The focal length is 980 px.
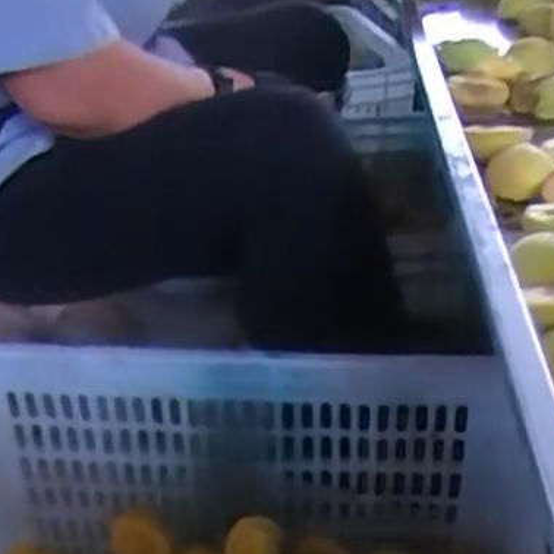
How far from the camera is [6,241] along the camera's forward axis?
98.1cm

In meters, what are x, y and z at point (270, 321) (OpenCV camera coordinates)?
(-0.009, 0.062, 1.341)

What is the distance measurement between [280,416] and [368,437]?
0.265 ft

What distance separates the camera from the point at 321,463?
2.942ft

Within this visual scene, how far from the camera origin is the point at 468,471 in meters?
0.882

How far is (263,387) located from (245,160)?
0.772 feet

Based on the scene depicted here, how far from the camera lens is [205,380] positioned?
848 millimetres

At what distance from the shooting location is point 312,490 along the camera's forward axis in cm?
91.6

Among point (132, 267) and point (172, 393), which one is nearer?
point (172, 393)

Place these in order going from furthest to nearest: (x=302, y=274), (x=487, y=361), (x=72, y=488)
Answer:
1. (x=302, y=274)
2. (x=72, y=488)
3. (x=487, y=361)

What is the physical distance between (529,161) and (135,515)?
19.40 inches

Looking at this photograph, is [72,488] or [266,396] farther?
[72,488]

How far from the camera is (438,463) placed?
34.62 inches

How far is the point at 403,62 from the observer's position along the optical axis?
1.554 metres

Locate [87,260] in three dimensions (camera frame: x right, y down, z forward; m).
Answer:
(-0.193, -0.017, 0.995)

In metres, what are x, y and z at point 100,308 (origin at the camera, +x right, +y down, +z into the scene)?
(-0.245, 0.044, 1.352)

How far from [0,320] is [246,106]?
42.1 centimetres

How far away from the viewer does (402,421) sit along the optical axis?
0.852 meters

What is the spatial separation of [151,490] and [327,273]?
40.4cm

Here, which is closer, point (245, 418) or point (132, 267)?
point (245, 418)

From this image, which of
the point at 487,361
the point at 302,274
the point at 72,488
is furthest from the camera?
the point at 302,274

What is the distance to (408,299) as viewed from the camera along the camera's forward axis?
1040mm

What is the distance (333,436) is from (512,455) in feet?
0.525
